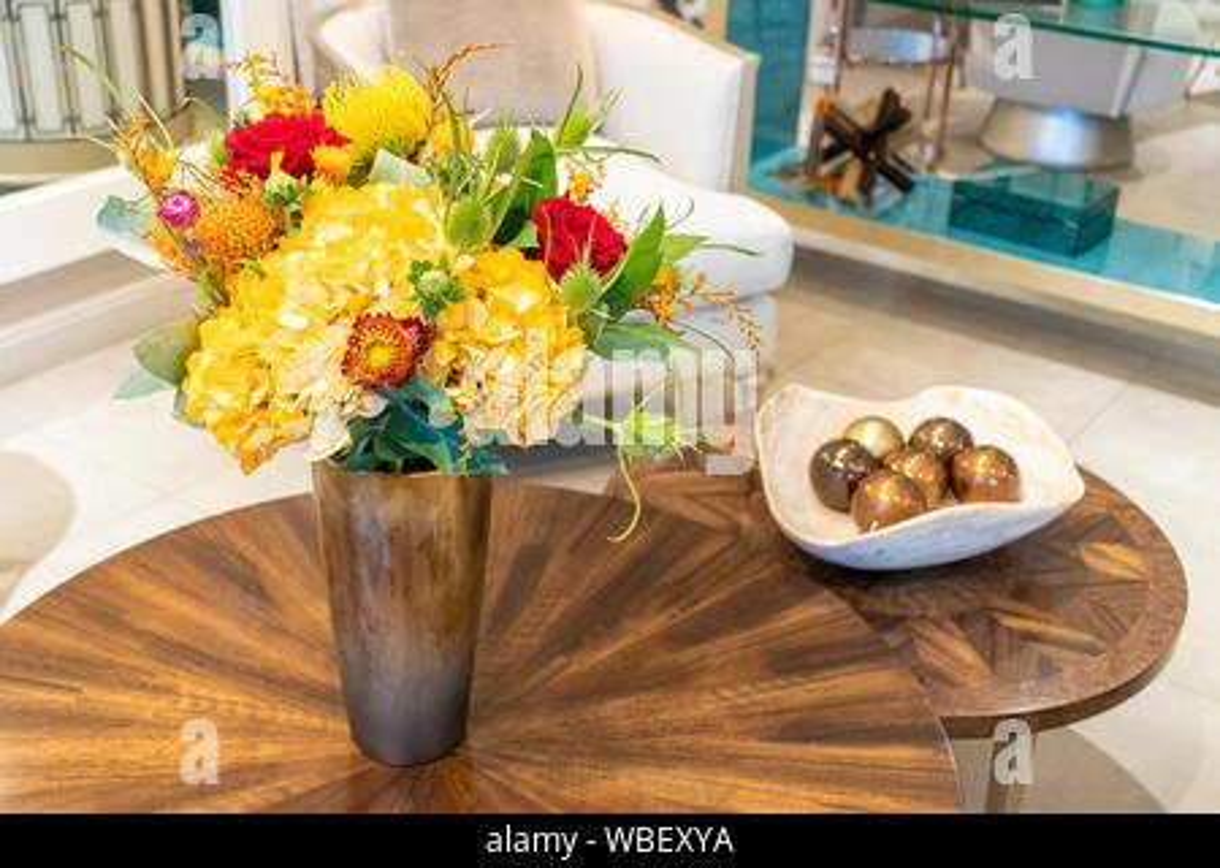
What distance separates the wooden round table at column 988, row 606 from the camera?
Answer: 2.24 m
Depth to the metal vase at column 405, row 603, please.
Answer: 1.77 m
I need to know if the bronze decorative ball at column 885, row 500 is closer than 1 m to the camera. Reply YES or NO.
Answer: NO
how far between the wooden round table at column 988, row 606 and the metal vase at column 405, row 603
Answer: 0.74 m
is pixel column 155, row 459 nearer to camera compared to pixel column 424, row 657
Reply YES or NO.
Answer: NO
